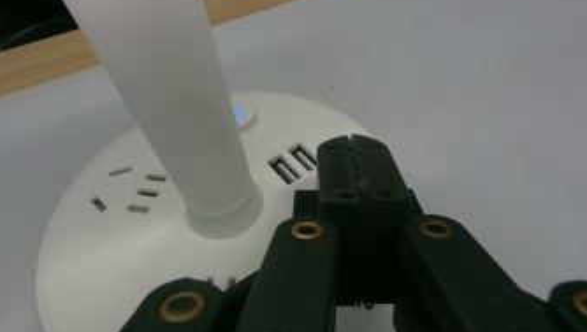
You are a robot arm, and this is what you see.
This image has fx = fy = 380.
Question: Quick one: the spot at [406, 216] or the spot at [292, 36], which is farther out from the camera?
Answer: spot at [292, 36]

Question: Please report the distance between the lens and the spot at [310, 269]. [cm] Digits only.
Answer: 6.1

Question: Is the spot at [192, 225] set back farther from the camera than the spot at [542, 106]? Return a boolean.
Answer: false

